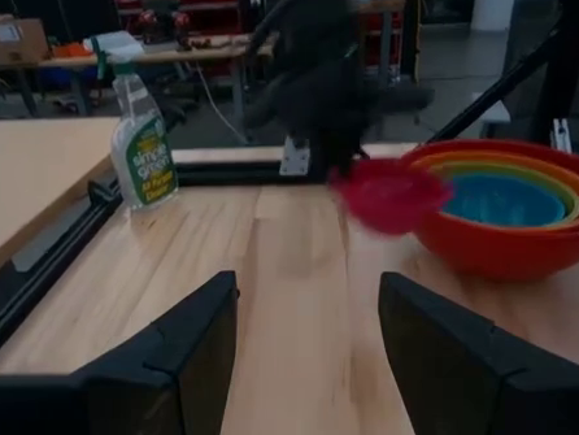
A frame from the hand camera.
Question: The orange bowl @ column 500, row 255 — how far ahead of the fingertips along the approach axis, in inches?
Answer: Around 11.6 inches.

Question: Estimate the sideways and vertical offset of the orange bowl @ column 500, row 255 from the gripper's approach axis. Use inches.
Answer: Right by 8.5 inches and down by 4.9 inches.

